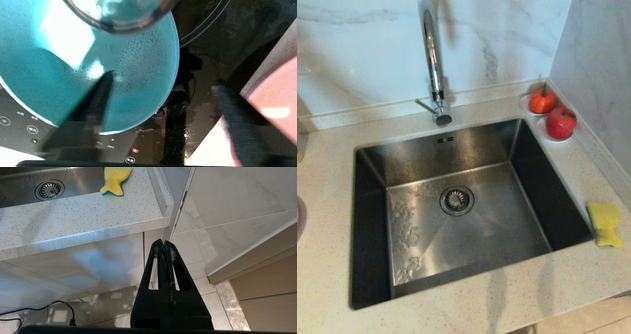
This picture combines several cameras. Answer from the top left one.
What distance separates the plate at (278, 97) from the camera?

16.1 centimeters or so.

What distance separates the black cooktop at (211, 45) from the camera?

14.4 centimeters or so.

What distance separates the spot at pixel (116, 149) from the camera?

18.8 centimeters or so.

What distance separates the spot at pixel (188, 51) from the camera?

14.6 centimeters or so.

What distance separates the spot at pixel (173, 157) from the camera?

19.9 centimeters or so.

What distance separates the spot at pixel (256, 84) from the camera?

15.7 centimeters or so.

